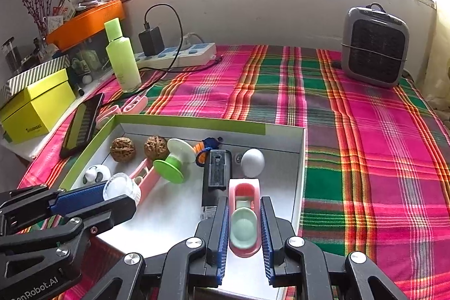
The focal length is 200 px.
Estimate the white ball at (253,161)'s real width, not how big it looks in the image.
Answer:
about 2 centimeters
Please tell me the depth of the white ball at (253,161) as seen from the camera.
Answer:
about 17 centimeters
